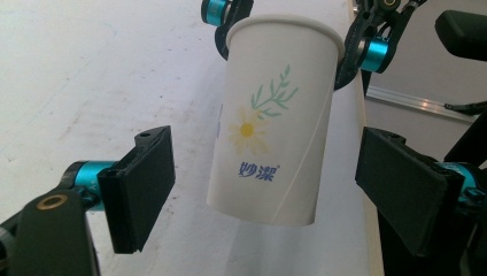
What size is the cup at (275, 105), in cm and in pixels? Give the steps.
Real size ≈ 8.2 cm
Edges: (258, 221), (289, 15)
Size in the image = √((289 - 258)² + (221 - 15)²) = 208 px
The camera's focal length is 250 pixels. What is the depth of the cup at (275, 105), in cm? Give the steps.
Depth = focal length · real size / size in the image = 250 · 8.2 / 208 = 9.9 cm
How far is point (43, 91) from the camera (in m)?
0.251
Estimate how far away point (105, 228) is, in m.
0.174
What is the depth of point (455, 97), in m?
1.121
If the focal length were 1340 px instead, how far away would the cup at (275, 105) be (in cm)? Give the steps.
Depth = focal length · real size / size in the image = 1340 · 8.2 / 208 = 52.8 cm
